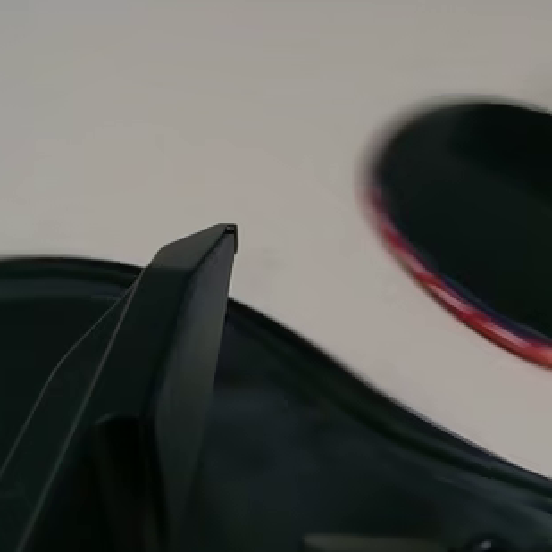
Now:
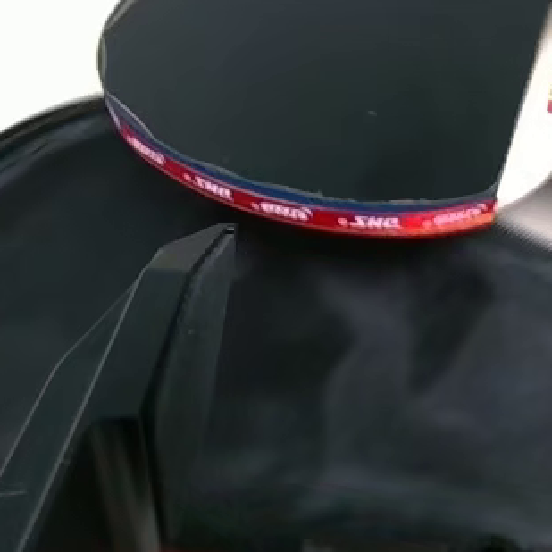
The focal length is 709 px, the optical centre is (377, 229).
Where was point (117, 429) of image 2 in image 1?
on the gripper
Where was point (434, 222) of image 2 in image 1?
moved
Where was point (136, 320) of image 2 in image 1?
on the gripper
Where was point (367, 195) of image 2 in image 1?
moved
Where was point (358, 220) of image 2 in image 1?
moved
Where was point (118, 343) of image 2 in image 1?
on the gripper
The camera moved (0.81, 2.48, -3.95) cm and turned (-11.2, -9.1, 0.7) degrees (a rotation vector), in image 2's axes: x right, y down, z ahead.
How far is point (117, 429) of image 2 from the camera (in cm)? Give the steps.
Same point in image 1: it moves with the camera, so can't triangulate
Estimated depth ≈ 7.8 cm
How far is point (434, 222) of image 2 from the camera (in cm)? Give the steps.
Same point in image 1: it moved, so can't triangulate
Estimated depth ≈ 20.6 cm
